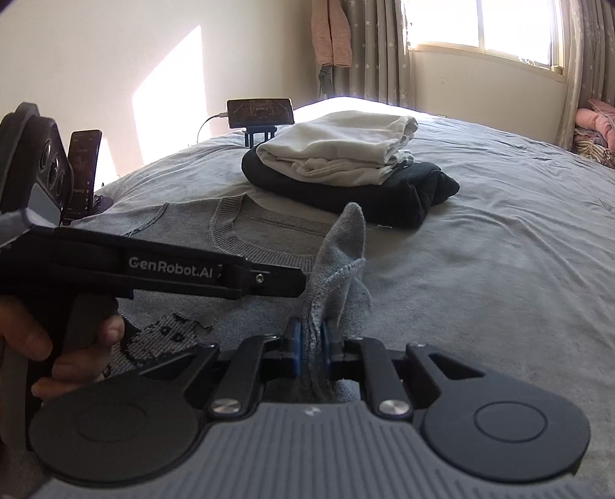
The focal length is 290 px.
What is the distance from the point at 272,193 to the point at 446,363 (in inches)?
14.07

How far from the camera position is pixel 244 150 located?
60.1cm

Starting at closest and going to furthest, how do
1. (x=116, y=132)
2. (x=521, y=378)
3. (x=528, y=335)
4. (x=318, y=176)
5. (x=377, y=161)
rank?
(x=521, y=378), (x=528, y=335), (x=377, y=161), (x=318, y=176), (x=116, y=132)

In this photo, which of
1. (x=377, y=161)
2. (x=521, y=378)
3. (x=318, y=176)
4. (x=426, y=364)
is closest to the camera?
(x=426, y=364)

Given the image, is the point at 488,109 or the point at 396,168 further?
the point at 488,109

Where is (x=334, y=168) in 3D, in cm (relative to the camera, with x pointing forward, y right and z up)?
(31.7, 3.1, 9.2)

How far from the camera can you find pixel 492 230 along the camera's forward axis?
0.291 metres

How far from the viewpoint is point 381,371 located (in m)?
0.071

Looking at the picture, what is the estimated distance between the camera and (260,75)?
1.663 m

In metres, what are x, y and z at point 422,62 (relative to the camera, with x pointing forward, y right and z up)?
(1.746, 0.885, 1.458)

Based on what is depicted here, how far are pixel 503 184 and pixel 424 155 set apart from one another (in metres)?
0.183

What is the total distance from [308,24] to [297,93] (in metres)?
0.684

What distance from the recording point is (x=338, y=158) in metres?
0.321

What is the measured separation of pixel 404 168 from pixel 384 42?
6.779 ft

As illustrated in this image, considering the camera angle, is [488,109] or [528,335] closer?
[528,335]

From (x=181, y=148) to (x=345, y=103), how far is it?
84.1cm

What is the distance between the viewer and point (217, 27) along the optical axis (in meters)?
1.204

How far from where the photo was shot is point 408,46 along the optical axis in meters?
1.667

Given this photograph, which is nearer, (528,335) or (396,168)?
(528,335)

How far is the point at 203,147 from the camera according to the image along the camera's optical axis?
2.122ft

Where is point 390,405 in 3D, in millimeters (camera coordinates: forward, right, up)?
(55, 18, -35)

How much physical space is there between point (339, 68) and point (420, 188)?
7.061 ft

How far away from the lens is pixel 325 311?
0.428 feet
